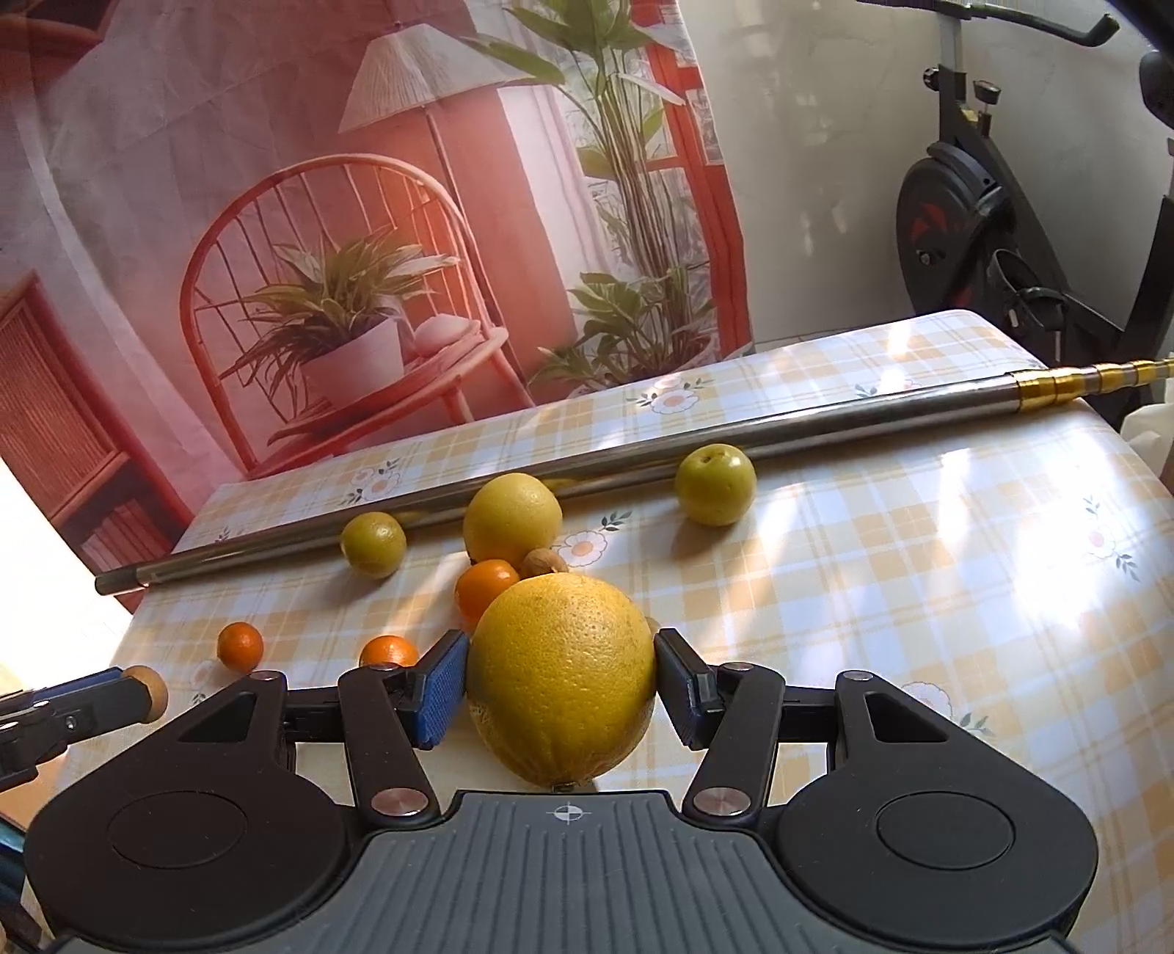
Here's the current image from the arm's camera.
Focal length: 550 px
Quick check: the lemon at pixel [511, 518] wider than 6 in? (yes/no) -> no
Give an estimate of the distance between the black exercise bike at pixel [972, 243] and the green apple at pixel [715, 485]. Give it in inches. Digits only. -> 36.8
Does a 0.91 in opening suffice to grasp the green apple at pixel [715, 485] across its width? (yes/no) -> no
